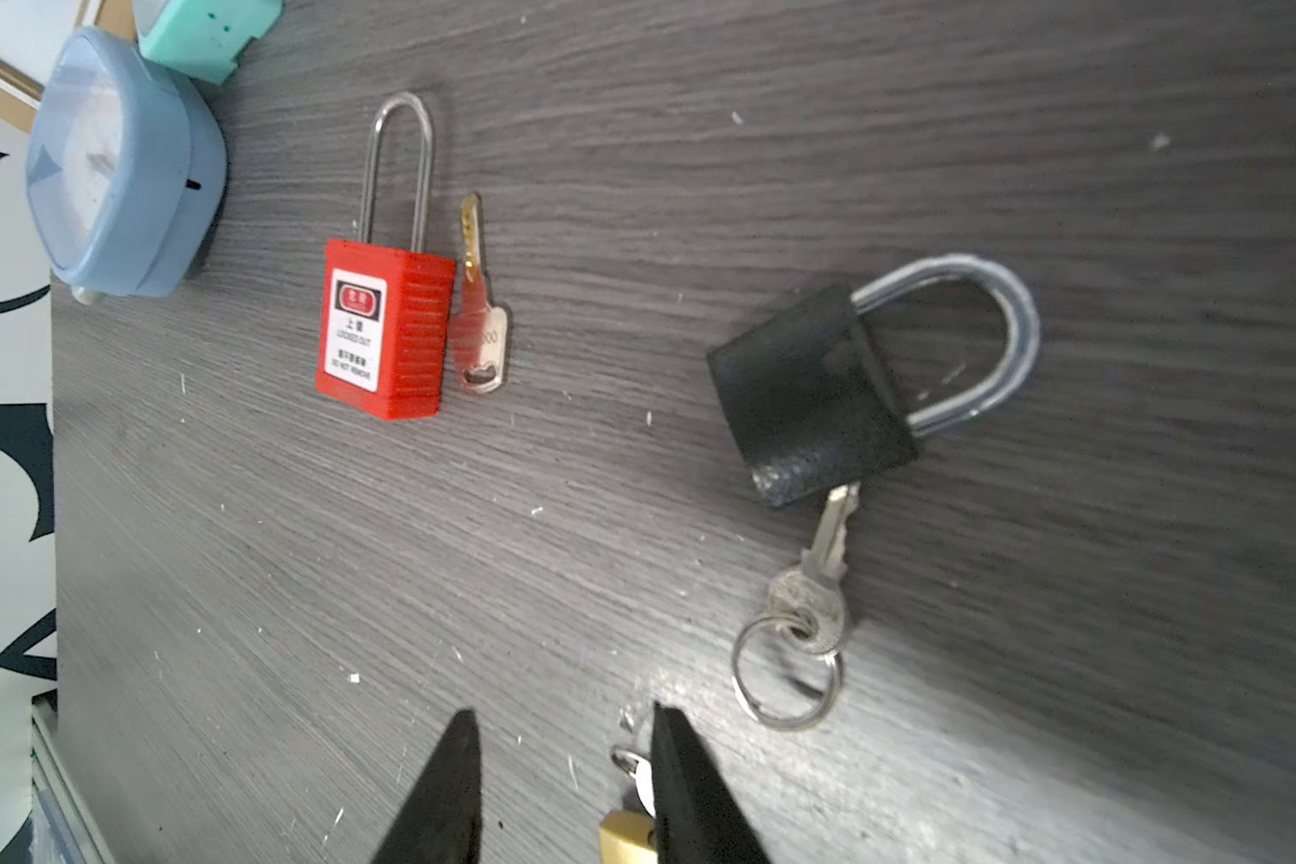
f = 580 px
Q: How wide is the black padlock at 823,427, for grasping purposes? Round it. Use a full sentence.
A: The estimated width of the black padlock at 823,427 is 0.03 metres.
Q: Camera-wise, the black padlock at 823,427 or the red padlock at 384,286, which is closer? Use a full sentence.
A: For the black padlock at 823,427 versus the red padlock at 384,286, closer to the camera is the black padlock.
Q: Can you tell how far the key at 482,323 is from the camera? Round it. Use a full sentence.
A: The camera sees the key at 482,323 at a depth of 0.17 metres.
